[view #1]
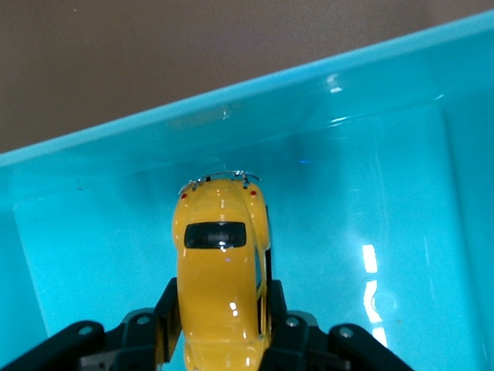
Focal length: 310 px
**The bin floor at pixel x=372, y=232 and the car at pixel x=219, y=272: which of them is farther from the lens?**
That would be the bin floor.

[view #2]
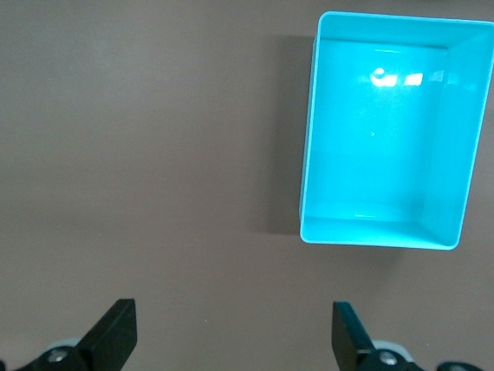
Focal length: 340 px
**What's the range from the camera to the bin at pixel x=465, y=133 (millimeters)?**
It's about 480 mm away.

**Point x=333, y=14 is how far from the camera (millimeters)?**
Its depth is about 431 mm.

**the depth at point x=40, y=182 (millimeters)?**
Point x=40, y=182 sits about 599 mm away.

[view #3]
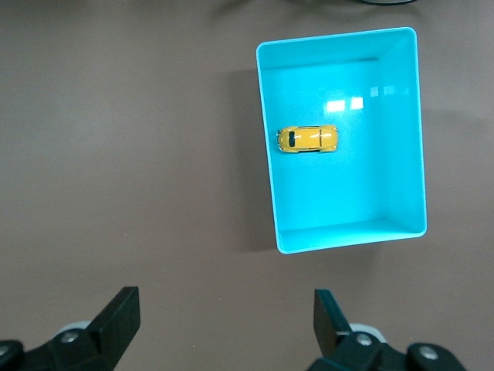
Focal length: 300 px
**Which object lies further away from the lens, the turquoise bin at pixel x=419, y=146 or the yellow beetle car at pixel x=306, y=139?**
The yellow beetle car sits farther back.

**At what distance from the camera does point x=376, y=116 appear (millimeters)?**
It's roughly 547 mm from the lens.

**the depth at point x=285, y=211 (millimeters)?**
Maybe 562 mm.

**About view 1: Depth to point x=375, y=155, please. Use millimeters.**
Roughly 174 mm.

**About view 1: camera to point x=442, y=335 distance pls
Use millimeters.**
Depth: 178 mm.

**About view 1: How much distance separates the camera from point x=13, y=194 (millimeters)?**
It's 204 mm away.

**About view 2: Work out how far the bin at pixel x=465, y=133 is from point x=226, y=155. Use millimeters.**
My estimate is 370 mm.

